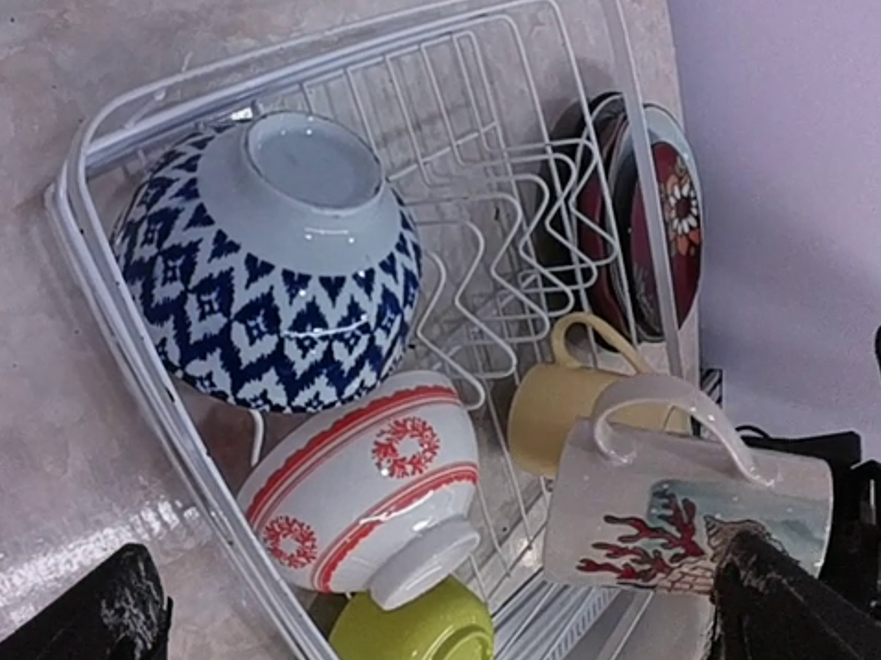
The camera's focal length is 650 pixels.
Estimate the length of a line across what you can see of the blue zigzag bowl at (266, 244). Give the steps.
Real span ≈ 9.9 cm
Opposite edges: (213, 127), (337, 403)
Span in the image = √((337 - 213)² + (403 - 127)²) = 303 px
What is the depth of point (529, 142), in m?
0.475
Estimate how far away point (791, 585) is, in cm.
7.2
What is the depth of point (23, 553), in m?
0.213
